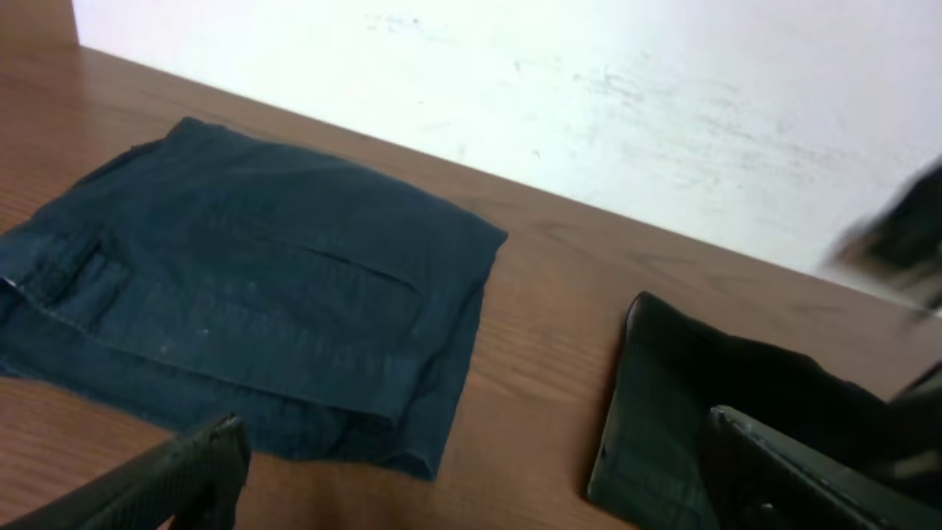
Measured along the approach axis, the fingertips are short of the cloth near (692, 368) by 22.1 cm.
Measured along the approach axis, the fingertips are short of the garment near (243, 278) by 16.9 cm.
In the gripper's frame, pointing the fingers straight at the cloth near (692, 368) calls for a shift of 16.7 cm to the right and 15.8 cm down.
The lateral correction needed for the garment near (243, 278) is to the left.
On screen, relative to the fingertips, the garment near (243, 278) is higher.
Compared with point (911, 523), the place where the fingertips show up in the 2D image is higher.
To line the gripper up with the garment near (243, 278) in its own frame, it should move 13.1 cm to the left and 5.4 cm down.
